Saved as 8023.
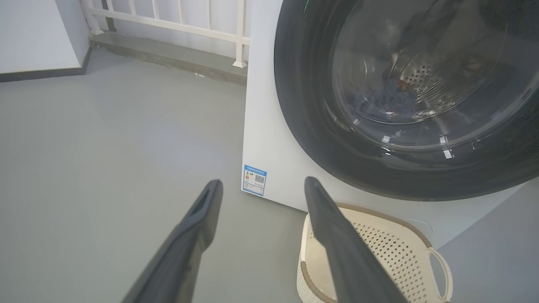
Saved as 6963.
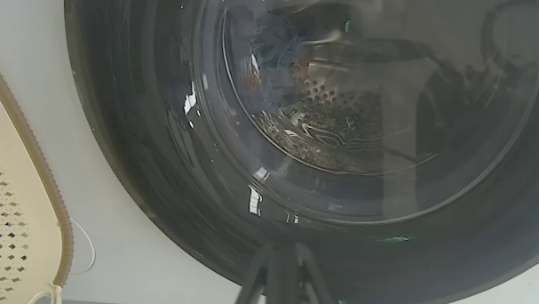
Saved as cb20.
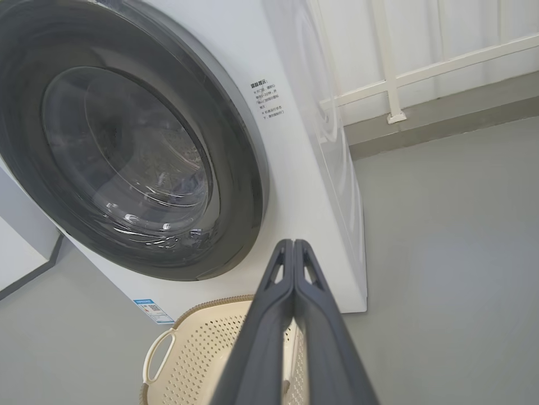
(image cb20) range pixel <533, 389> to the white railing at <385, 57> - 101.3 cm
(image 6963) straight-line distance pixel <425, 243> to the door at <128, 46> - 32.2 cm
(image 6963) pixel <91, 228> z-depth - 52.5 cm
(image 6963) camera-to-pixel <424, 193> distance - 40.5 cm
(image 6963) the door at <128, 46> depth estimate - 37.6 cm
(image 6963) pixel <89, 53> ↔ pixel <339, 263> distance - 29.9 cm
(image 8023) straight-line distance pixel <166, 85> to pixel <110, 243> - 89.7 cm
